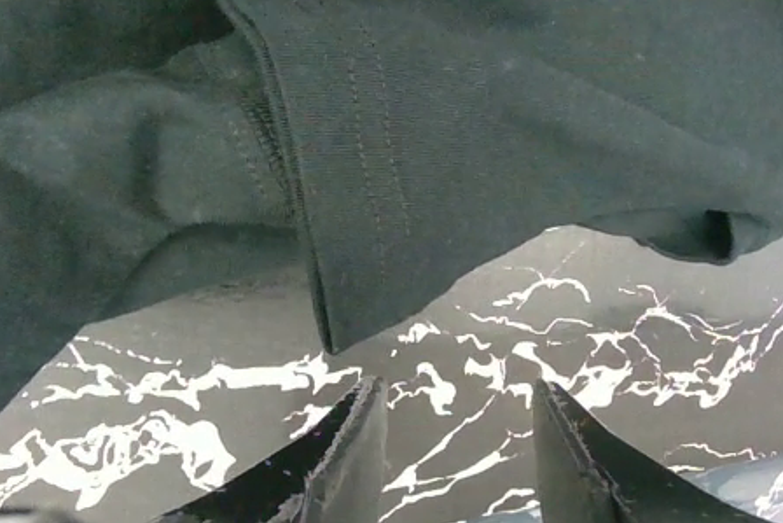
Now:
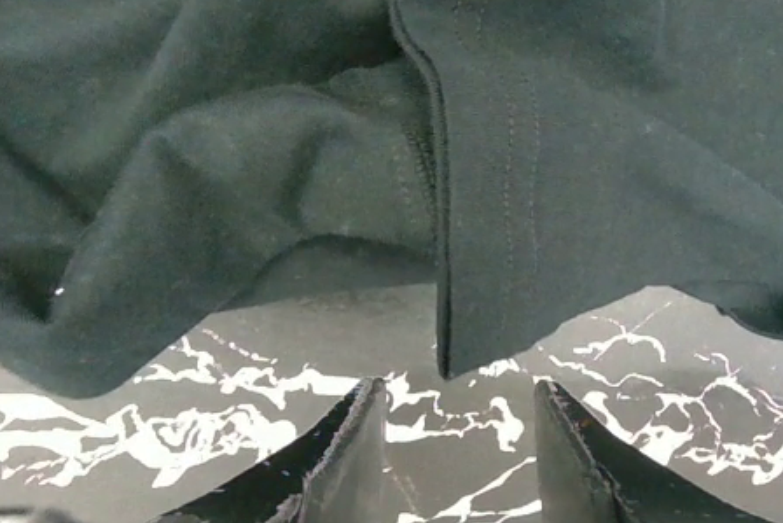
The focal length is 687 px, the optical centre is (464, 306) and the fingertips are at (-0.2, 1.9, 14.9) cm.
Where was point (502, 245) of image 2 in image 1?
[366, 208]
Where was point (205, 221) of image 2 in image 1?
[54, 229]
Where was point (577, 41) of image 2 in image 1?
out of view
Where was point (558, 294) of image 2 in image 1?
[443, 250]
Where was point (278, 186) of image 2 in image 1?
[126, 181]
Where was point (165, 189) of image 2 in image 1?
out of view
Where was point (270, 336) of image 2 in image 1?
[169, 338]
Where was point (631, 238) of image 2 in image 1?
[516, 181]
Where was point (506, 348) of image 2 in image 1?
[394, 313]
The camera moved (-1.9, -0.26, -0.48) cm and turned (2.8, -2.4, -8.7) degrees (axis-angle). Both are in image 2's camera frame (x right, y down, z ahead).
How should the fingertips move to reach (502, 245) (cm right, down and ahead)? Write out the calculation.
In image 1: (366, 208)
Lens distortion: small
Without the rotation = (366, 208) rotated by (-2.8, 2.4, 8.7) degrees = (409, 231)
Shift in x = 409 - 502 = -93 px
Pixels from centre = 409 - 464 = -55 px
Depth = (focal length × move right - pixels from centre × move ahead) / shift = (687 × (-1.9) - (-55) × (-0.48)) / (-93) = (-1305.3 - 26.4) / (-93) = -1331.7 / (-93) = 14.3 cm
Right of the camera = (x - centre x) × depth / focal length = (502 - 464) × 14.3 / 687 = 0.8 cm
Down from the camera = (y - centre y) × depth / focal length = (245 - 306) × 14.3 / 687 = -1.3 cm
Offset = (right, down, depth) - fingertips = (0.8, -1.3, 14.3) - (-0.2, 1.9, 14.9) = (1.0, -3.2, -0.6) cm
Between the fingers? no
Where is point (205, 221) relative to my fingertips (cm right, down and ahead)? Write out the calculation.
In image 1: (54, 229)
Lens distortion: small
Without the rotation = (54, 229) rotated by (-2.8, 2.4, 8.7) degrees = (108, 207)
Shift in x = 108 - 205 = -97 px
Pixels from centre = 108 - 464 = -356 px
Depth = (focal length × move right - pixels from centre × move ahead) / shift = (687 × (-1.9) - (-356) × (-0.48)) / (-97) = (-1305.3 - 170.88) / (-97) = -1476.18 / (-97) = 15.2 cm
Right of the camera = (x - centre x) × depth / focal length = (205 - 464) × 15.2 / 687 = -5.7 cm
Down from the camera = (y - centre y) × depth / focal length = (221 - 306) × 15.2 / 687 = -1.9 cm
Offset = (right, down, depth) - fingertips = (-5.7, -1.9, 15.2) - (-0.2, 1.9, 14.9) = (-5.5, -3.8, 0.3) cm
Between the fingers? no
